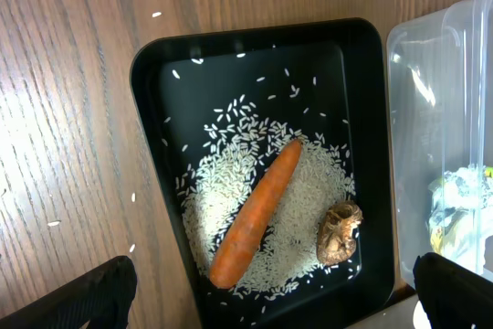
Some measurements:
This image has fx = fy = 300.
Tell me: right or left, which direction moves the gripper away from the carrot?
Right
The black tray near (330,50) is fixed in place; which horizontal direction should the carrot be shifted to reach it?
Right
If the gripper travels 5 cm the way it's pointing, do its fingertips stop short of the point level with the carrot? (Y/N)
Y
